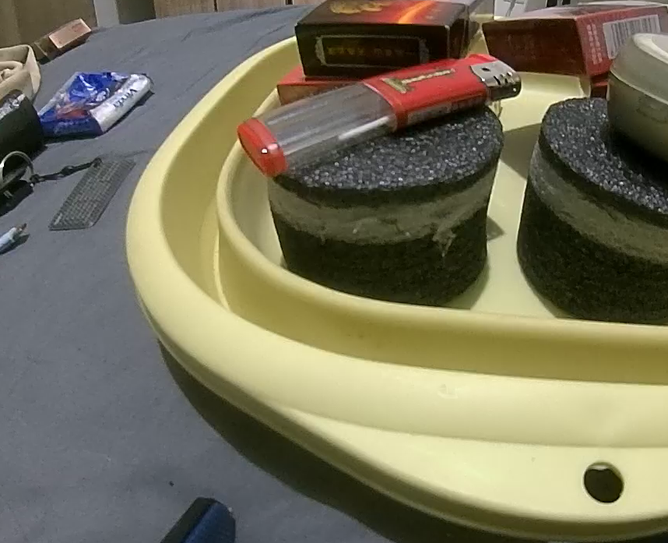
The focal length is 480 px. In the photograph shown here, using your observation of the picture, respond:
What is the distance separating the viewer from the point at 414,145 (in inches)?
4.62

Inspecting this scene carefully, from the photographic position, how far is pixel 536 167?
0.401 ft

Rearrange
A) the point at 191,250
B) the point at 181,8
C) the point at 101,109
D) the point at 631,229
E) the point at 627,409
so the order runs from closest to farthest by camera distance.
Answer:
1. the point at 627,409
2. the point at 631,229
3. the point at 191,250
4. the point at 101,109
5. the point at 181,8

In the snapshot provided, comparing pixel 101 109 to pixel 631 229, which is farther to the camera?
pixel 101 109

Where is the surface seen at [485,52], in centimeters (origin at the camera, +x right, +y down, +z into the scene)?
(5.4, -9.0, 17.0)

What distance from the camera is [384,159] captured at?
11.4cm

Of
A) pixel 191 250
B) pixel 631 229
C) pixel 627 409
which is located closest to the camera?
pixel 627 409

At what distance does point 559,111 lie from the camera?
4.90 inches

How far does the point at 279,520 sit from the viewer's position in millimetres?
101

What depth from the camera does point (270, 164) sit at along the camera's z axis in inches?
4.40

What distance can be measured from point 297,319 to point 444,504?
0.191ft

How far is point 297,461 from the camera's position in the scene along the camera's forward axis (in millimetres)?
110

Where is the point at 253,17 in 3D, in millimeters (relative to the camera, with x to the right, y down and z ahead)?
(-81, -228, 379)

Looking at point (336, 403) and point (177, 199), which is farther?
point (177, 199)

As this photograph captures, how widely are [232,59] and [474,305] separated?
0.848 ft

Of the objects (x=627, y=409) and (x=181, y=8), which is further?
(x=181, y=8)

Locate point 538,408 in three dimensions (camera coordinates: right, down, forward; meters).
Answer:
(0.035, 0.023, 0.074)

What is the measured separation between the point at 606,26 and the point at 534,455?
0.495 ft

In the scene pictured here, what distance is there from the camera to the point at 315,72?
165 mm

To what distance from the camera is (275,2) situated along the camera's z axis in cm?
167.4

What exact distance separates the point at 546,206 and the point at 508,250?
0.03 m

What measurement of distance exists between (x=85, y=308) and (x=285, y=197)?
0.307ft

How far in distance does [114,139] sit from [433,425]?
24.6cm
